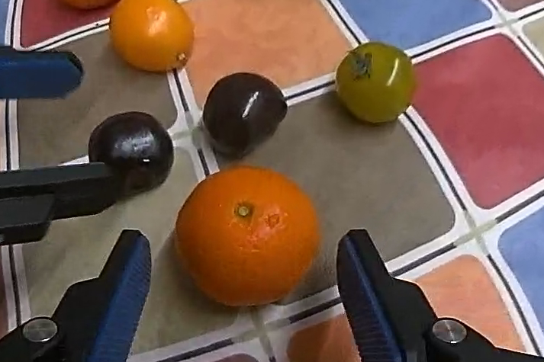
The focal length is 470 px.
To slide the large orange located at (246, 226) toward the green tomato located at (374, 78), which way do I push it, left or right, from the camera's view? right
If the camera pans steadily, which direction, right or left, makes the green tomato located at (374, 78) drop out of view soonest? left
